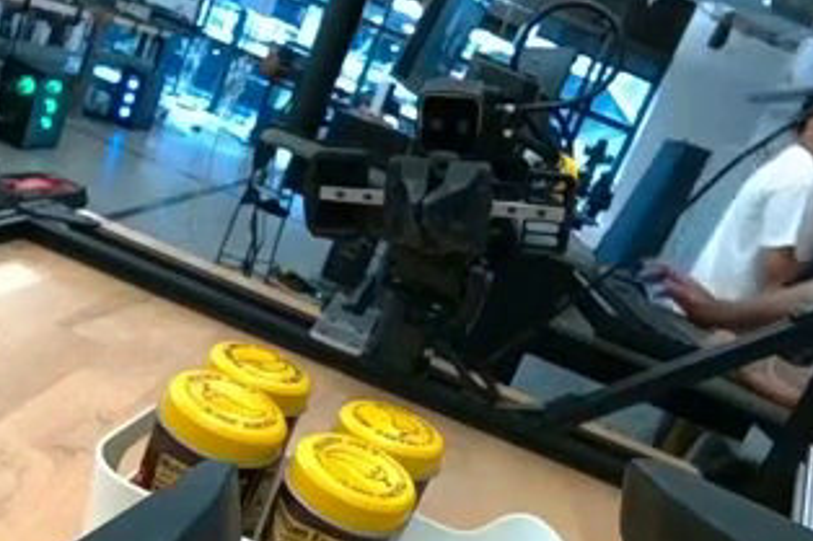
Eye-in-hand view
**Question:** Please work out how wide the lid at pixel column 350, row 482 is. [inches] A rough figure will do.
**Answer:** Approx. 2 inches

